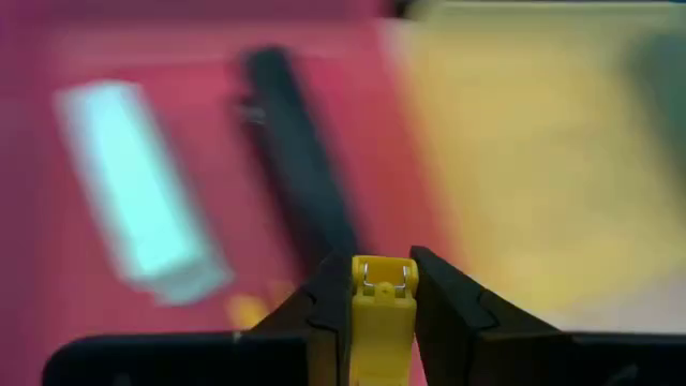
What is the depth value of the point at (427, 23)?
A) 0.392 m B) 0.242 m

B)

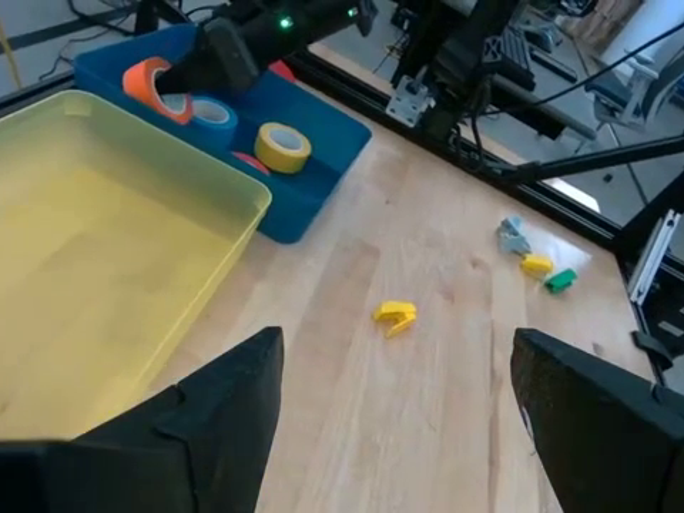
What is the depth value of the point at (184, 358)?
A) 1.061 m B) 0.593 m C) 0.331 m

C)

